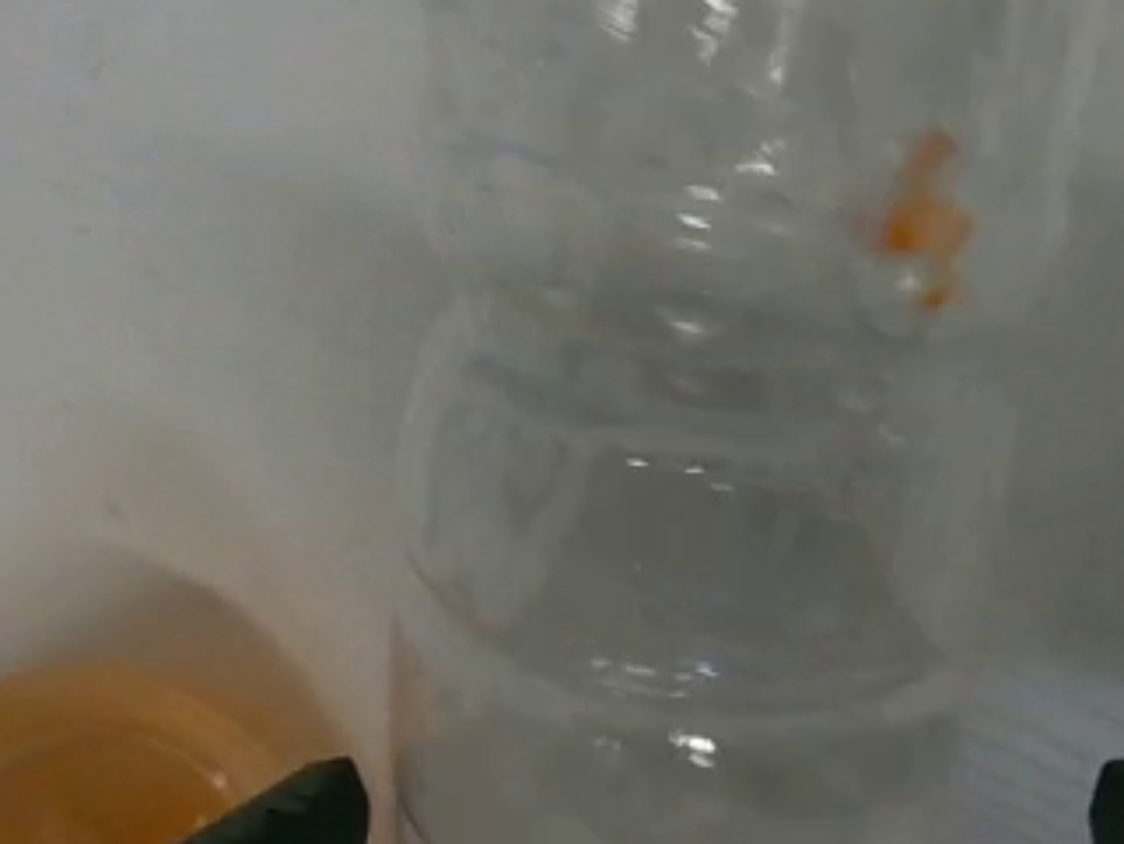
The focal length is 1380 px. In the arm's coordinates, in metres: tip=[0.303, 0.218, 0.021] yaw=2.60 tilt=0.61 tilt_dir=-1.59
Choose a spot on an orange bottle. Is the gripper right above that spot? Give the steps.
Orange bottle: pixel (43, 782)
Where the gripper would land: (815, 677)
Gap right in the image ~ -0.087 m
Gap up in the image ~ -0.008 m
Image right, in the arm's axes = (cos(yaw), sin(yaw)) = (cos(2.60), sin(2.60)) = (-0.857, 0.516)
Image up, in the arm's axes = (-sin(yaw), cos(yaw)) = (-0.516, -0.857)
Move = gap right * image right + gap up * image up = -0.087 * (-0.857, 0.516) + (-0.008) * (-0.516, -0.857) = (0.079, -0.038) m
Target = tip + move = (0.303, 0.218) + (0.079, -0.038) = (0.382, 0.180) m
Length of the move = sqrt(0.079**2 + (-0.038)**2) = 0.088 m
Lined up (within 0.02 m)? 0.088 >= 0.02, so no
